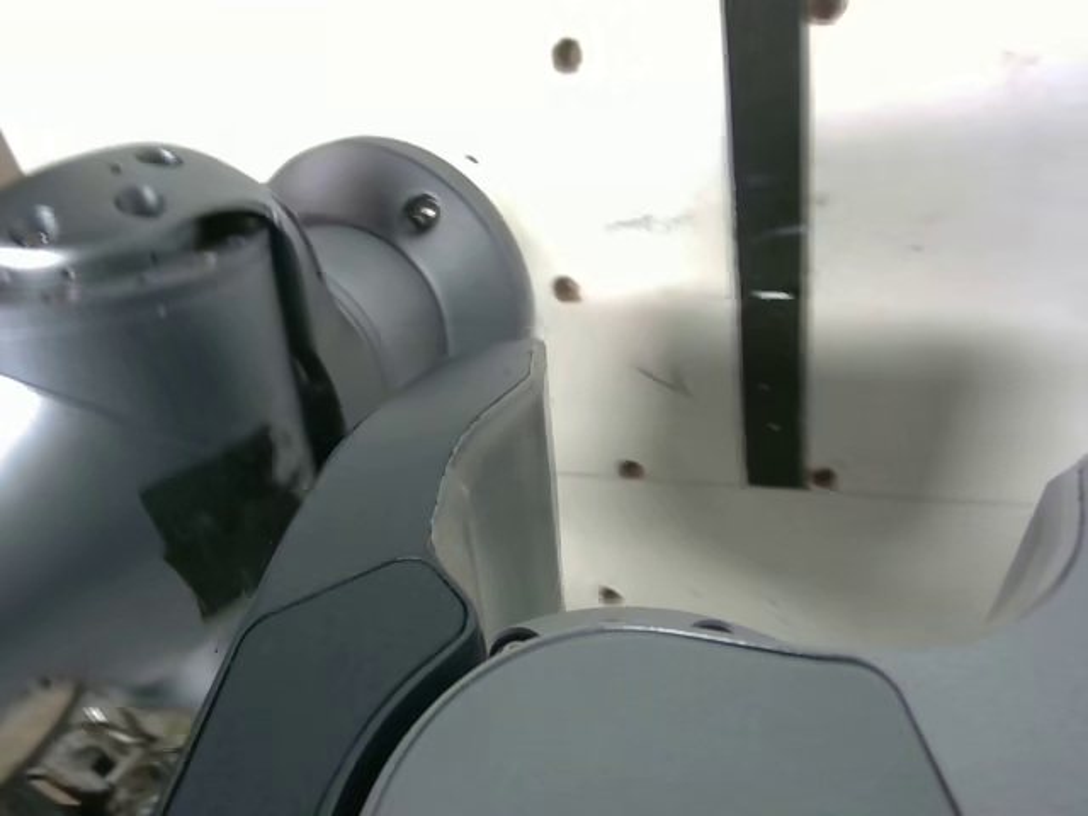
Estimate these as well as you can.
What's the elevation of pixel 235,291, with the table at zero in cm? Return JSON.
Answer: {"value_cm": 9.7}
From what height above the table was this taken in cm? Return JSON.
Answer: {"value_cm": 19.0}
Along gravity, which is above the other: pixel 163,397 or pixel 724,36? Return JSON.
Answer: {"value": "pixel 163,397"}
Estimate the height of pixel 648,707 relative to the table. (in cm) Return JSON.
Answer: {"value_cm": 15.6}
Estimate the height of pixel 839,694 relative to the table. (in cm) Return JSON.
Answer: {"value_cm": 15.1}
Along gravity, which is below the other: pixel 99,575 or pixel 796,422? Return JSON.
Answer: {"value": "pixel 796,422"}
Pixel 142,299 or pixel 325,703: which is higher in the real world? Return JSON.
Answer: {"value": "pixel 325,703"}
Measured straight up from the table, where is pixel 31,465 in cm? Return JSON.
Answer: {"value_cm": 13.4}
